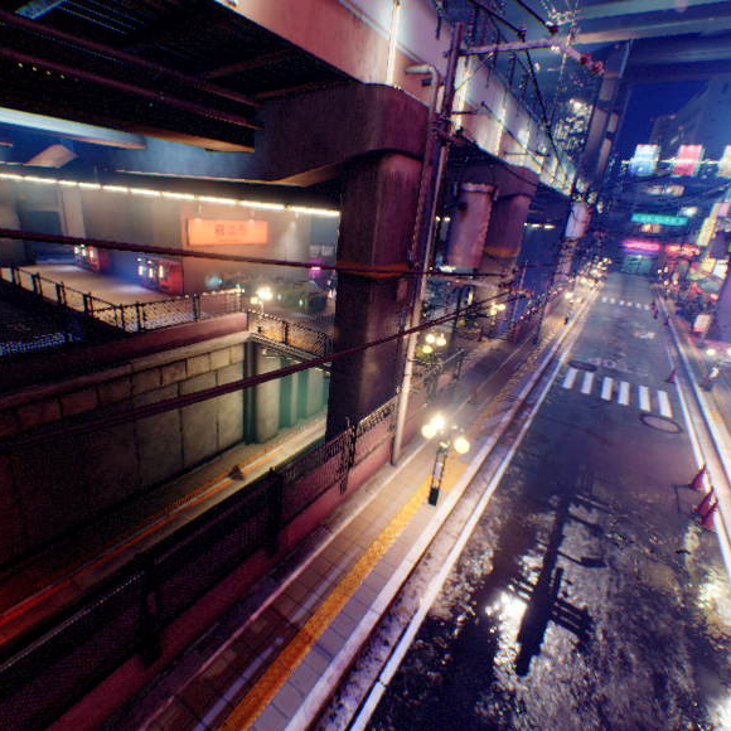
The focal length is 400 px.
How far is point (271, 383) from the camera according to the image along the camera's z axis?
69.8 ft

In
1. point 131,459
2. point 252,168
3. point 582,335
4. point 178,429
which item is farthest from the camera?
point 582,335

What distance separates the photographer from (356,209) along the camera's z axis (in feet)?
35.3

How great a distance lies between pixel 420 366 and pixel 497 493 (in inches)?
270

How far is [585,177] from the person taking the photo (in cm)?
4533

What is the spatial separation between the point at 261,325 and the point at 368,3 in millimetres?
13765

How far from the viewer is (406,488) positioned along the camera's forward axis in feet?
34.1

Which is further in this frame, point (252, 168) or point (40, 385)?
point (40, 385)

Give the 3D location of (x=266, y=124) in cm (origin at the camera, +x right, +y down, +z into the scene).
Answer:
(-275, -670, 1089)

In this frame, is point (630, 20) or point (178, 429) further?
point (630, 20)

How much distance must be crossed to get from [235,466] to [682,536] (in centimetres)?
1726

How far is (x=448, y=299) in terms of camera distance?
17436 mm

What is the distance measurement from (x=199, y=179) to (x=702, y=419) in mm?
21954

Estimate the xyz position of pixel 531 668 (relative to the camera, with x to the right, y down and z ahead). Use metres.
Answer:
(2.70, 4.94, 6.83)

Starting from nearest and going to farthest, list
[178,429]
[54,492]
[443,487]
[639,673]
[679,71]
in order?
[639,673] → [443,487] → [54,492] → [178,429] → [679,71]

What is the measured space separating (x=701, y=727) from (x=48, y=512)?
18.1 meters

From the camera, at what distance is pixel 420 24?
1055 centimetres

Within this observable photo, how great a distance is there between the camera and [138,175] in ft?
55.1

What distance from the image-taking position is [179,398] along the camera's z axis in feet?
8.72

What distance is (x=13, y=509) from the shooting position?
43.3 ft

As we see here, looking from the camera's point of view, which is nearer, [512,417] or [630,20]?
[512,417]

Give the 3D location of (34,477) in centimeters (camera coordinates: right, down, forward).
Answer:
(-1118, 375, 1346)

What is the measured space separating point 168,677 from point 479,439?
9.90 meters
